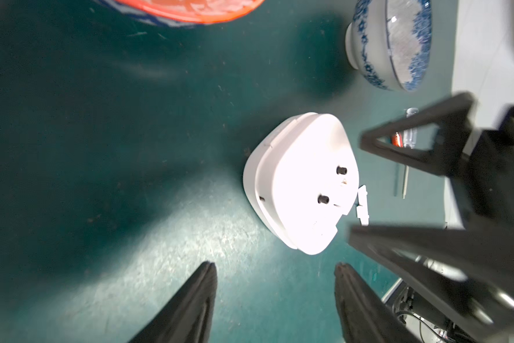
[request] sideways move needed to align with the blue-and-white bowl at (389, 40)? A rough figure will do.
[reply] right 9 centimetres
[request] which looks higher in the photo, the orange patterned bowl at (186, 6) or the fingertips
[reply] the orange patterned bowl at (186, 6)
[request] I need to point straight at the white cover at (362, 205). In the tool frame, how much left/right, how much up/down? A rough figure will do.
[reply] right 12 centimetres and down 7 centimetres
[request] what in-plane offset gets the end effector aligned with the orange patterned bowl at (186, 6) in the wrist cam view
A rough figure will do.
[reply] left 3 centimetres and up 10 centimetres
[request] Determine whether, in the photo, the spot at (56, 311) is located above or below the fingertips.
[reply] below
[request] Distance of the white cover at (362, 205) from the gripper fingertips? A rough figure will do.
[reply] about 20 centimetres
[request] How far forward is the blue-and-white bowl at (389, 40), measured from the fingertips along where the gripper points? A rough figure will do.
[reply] about 12 centimetres
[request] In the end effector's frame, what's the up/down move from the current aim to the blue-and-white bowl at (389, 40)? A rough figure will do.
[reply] up 10 centimetres
